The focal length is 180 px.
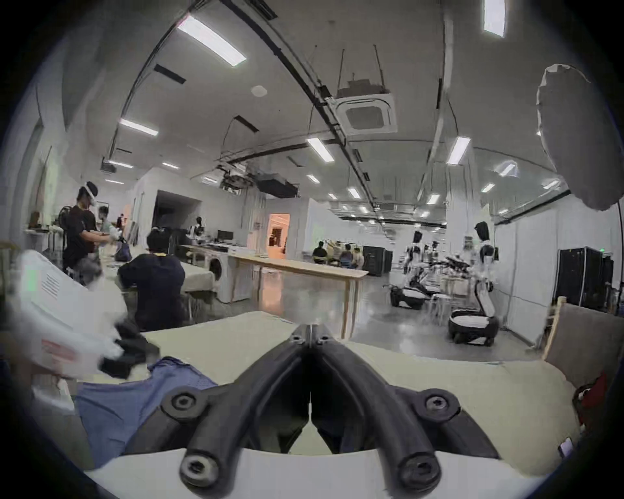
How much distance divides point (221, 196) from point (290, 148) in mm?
3994

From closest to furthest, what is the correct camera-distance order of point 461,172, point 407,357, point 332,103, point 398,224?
point 407,357 → point 332,103 → point 461,172 → point 398,224

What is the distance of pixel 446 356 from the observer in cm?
137.4

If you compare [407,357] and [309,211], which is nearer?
[407,357]

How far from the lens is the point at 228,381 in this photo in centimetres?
47.4

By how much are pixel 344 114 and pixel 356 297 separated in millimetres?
2907

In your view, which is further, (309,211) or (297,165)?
(297,165)

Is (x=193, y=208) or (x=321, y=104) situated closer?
(x=321, y=104)

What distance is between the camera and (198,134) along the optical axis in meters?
5.63

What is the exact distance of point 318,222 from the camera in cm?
796.7

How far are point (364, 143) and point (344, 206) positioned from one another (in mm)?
3474

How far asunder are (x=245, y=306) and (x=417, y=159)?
759.6 cm

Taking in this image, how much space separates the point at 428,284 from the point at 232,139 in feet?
28.07

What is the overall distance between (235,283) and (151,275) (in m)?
1.54

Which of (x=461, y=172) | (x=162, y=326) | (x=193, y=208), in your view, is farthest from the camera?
(x=193, y=208)

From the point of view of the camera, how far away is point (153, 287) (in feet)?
3.08

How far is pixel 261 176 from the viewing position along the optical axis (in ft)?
21.08

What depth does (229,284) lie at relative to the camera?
2404mm

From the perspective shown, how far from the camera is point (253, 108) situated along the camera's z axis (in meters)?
4.56

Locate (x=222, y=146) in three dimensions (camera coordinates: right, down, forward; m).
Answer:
(-3.916, -4.540, 6.645)

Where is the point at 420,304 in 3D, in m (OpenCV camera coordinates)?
(2.090, 1.065, 3.079)

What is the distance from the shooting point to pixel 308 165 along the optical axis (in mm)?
8450

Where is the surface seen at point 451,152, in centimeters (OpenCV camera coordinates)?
(308.4, -213.6, 292.4)
